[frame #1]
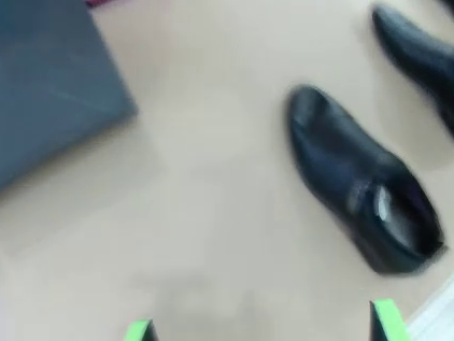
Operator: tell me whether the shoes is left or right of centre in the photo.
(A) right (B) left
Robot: A
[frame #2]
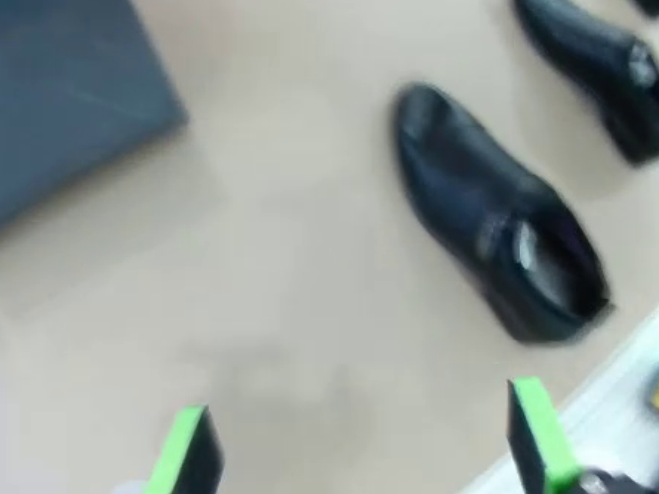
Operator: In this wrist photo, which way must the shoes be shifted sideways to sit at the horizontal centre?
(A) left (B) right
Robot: A
